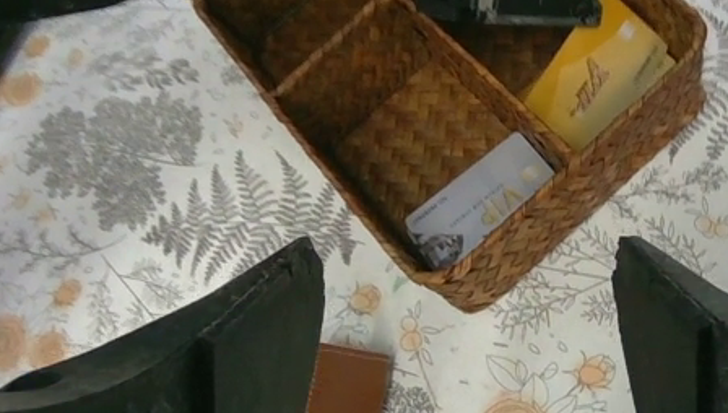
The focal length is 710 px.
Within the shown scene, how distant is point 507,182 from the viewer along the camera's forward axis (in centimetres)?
39.5

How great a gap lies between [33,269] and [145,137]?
11.9cm

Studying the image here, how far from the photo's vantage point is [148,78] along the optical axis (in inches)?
21.65

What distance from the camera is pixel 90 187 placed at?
0.538m

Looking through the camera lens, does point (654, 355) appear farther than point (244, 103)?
No

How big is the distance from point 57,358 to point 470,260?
1.025 feet

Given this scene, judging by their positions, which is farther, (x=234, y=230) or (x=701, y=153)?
(x=234, y=230)

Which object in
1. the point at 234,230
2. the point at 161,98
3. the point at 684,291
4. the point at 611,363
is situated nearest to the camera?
the point at 684,291

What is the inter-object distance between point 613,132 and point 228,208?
0.877 ft

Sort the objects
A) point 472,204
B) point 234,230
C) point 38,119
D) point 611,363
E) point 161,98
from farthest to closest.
point 38,119 → point 161,98 → point 234,230 → point 472,204 → point 611,363

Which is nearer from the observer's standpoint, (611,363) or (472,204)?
(611,363)

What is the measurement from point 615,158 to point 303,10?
0.264 m

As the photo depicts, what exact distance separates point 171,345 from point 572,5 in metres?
0.314

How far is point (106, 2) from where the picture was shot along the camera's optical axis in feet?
0.881

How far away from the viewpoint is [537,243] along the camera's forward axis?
362 millimetres

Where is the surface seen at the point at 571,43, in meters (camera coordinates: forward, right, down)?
(0.378, 0.116, -0.091)

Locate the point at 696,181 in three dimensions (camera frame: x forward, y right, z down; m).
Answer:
(0.367, 0.184, -0.013)

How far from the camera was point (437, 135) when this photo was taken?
17.14 inches

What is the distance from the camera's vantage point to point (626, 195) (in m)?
0.381

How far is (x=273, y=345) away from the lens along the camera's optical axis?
0.382 ft

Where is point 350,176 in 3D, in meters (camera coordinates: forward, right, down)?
(0.452, -0.007, -0.019)

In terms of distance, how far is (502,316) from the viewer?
389 mm

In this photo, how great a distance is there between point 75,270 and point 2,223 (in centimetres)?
8.4
